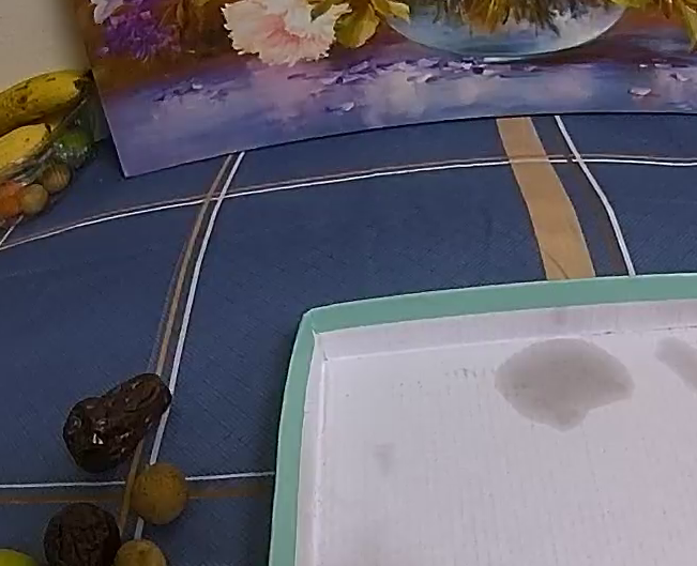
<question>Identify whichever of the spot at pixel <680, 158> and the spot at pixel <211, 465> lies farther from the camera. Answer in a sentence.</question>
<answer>In this photo, of the spot at pixel <680, 158> and the spot at pixel <211, 465>, the more distant one is the spot at pixel <680, 158>.</answer>
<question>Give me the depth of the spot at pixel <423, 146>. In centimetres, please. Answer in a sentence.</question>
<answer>In this image, the depth of the spot at pixel <423, 146> is roughly 45.3 cm.</answer>
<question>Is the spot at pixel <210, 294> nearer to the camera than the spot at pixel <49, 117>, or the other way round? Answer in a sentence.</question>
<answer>For the spot at pixel <49, 117> versus the spot at pixel <210, 294>, closer to the camera is the spot at pixel <210, 294>.</answer>
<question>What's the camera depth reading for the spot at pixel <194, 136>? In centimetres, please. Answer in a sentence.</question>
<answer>The range from the camera to the spot at pixel <194, 136> is 49.4 cm.</answer>
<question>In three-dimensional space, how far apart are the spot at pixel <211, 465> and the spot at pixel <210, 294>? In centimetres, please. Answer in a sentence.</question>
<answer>The real-world distance between the spot at pixel <211, 465> and the spot at pixel <210, 294> is approximately 11.6 cm.</answer>
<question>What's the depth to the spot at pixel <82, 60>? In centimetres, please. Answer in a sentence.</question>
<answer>The spot at pixel <82, 60> lies at roughly 54.5 cm from the camera.</answer>
